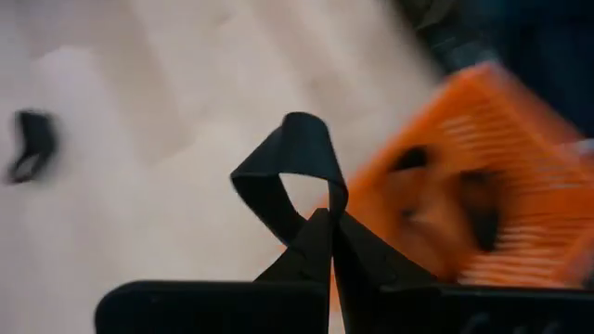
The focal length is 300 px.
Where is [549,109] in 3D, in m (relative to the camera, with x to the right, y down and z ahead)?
(0.204, -0.049, 0.243)

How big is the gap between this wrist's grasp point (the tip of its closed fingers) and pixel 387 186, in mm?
134

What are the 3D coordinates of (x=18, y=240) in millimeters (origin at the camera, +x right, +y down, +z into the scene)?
(-230, 58, 243)

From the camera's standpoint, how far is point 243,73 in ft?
0.88

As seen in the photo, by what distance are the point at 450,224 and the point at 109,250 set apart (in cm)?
27.0

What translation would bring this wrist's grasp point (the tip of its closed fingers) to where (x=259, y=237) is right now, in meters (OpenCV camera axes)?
(-0.042, 0.034, 0.128)

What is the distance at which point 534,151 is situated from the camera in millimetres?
223

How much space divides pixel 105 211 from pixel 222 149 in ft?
0.35

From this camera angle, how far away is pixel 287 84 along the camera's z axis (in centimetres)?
26.6

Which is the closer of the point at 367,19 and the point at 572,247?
the point at 572,247

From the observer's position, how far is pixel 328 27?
27.7cm

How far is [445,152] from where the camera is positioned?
23.6 cm

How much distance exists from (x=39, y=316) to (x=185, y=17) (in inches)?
11.02

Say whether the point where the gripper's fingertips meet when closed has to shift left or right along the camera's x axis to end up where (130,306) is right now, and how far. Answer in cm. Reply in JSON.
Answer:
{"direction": "left", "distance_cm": 3.1}

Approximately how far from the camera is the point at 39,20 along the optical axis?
28.5 cm

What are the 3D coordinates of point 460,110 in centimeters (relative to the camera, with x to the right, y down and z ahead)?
(12.0, -4.4, 22.3)

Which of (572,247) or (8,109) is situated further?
(8,109)

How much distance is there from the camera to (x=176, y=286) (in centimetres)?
3.6

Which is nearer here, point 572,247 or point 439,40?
point 572,247

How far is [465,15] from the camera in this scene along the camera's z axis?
0.24 m

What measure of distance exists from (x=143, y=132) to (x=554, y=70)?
0.35m

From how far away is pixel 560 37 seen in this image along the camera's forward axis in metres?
0.25

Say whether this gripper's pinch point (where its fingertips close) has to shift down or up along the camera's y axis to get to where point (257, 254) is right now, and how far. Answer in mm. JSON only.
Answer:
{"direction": "down", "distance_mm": 47}

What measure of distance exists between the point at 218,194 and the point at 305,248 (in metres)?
0.18

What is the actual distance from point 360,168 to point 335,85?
0.252ft
